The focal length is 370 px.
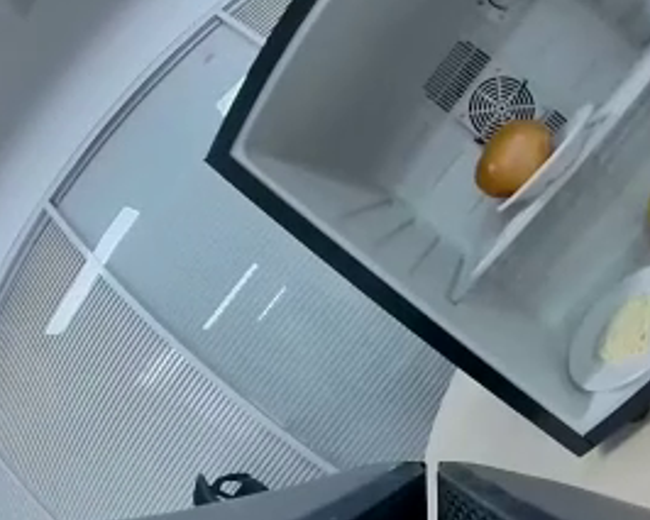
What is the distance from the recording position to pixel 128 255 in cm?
147.0

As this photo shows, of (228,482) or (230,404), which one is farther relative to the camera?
(230,404)

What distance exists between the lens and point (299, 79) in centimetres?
30.8

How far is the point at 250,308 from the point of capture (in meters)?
1.343

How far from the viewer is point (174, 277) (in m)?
1.417

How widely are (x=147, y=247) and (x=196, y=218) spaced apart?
232 mm

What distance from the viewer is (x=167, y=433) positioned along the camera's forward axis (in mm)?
1327

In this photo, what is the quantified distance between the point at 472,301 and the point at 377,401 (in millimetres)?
999

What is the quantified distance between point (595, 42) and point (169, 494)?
1771mm

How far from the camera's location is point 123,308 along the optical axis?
56.35 inches

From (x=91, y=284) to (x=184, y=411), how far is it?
64.1 centimetres

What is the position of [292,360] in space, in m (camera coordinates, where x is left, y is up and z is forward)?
(0.123, -0.348, 1.290)

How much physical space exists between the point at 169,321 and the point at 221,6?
4.513 feet

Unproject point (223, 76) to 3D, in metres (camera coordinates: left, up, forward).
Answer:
(0.452, 0.765, 1.529)

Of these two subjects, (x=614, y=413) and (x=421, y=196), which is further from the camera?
(x=421, y=196)

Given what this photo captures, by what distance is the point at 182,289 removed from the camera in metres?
1.404

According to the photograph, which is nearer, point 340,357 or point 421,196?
point 421,196

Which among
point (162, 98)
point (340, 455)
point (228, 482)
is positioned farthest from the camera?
point (162, 98)

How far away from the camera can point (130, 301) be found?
1419 millimetres

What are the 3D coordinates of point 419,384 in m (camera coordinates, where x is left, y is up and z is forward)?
(-0.314, -0.436, 1.204)

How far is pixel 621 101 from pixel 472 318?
22.7cm

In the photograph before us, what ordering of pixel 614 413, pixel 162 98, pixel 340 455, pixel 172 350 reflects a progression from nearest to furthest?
pixel 614 413
pixel 340 455
pixel 172 350
pixel 162 98

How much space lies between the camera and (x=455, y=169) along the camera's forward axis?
1.425 feet
